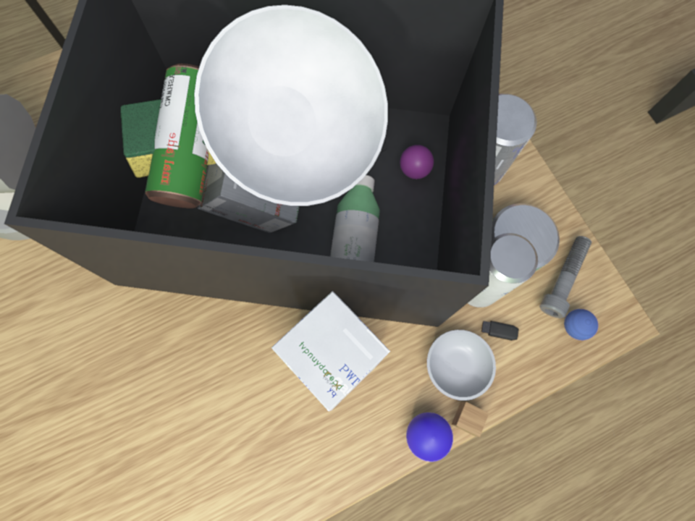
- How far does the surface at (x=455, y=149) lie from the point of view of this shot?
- 61.7 cm.
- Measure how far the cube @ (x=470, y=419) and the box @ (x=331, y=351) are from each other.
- 23.3 cm.
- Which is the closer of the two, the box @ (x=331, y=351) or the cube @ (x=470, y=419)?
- The box.
